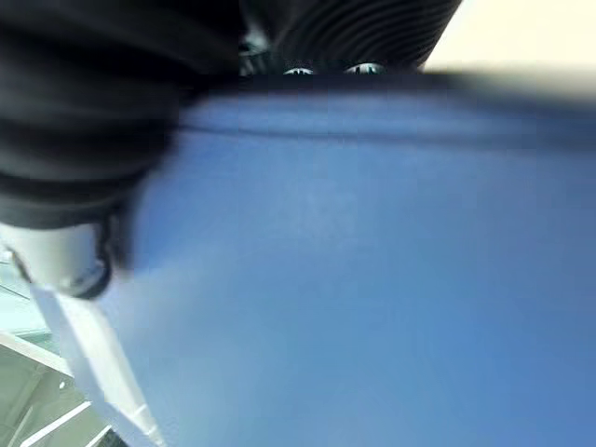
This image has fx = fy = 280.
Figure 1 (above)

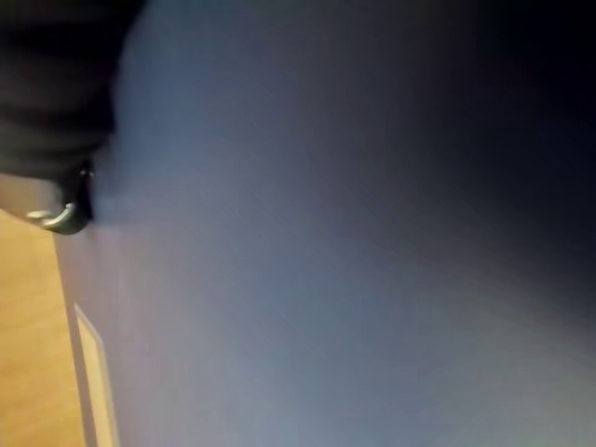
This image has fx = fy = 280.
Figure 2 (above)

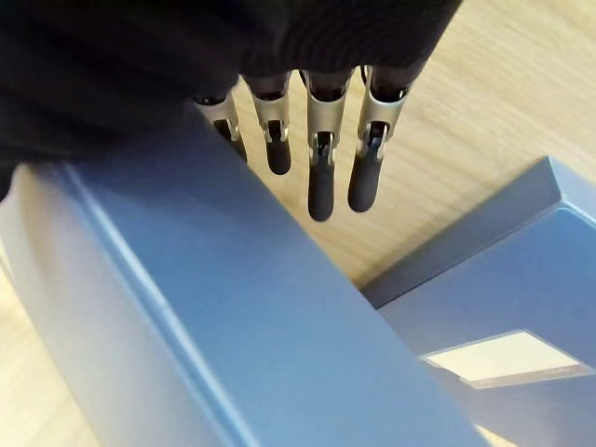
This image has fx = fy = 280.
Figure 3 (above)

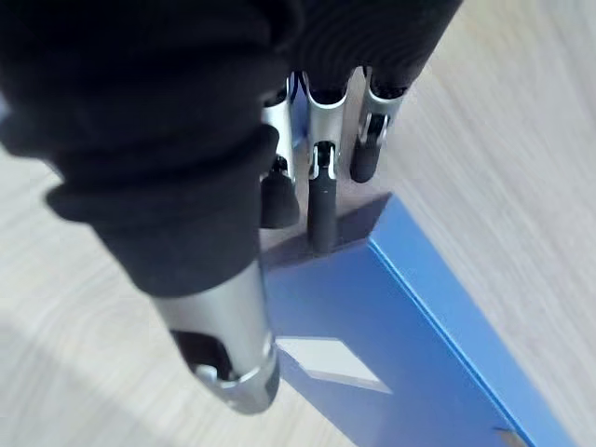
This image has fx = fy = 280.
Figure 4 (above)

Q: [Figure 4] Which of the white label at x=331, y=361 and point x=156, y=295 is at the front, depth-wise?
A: Point x=156, y=295.
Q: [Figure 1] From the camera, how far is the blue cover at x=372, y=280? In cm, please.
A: Approximately 5.3 cm.
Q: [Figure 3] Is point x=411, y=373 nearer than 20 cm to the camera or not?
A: Yep.
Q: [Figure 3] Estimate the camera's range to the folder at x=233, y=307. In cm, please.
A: Approximately 7.3 cm.
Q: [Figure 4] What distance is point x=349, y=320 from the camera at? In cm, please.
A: Approximately 18.0 cm.
